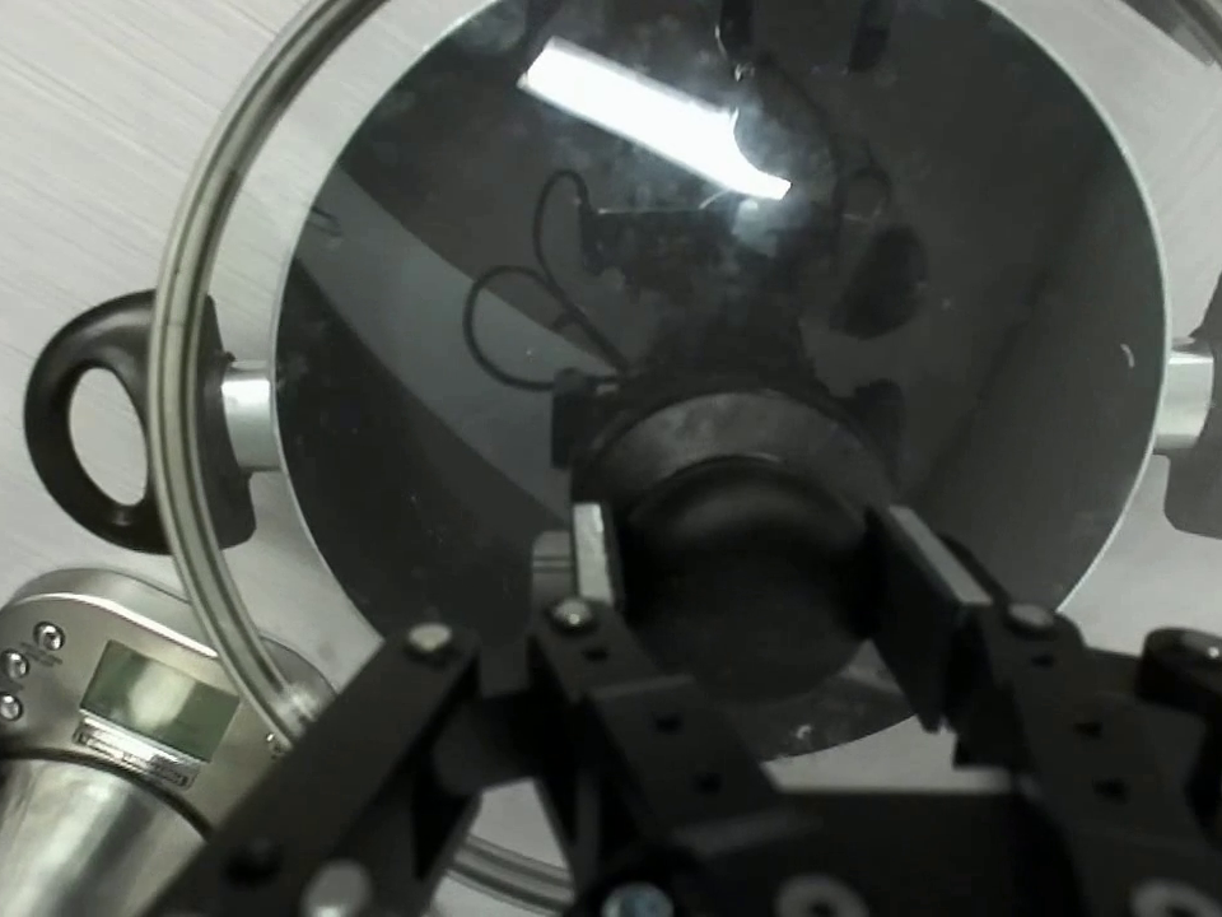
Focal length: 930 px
| max dimension of the display @ 141,692 | 6.1 centimetres |
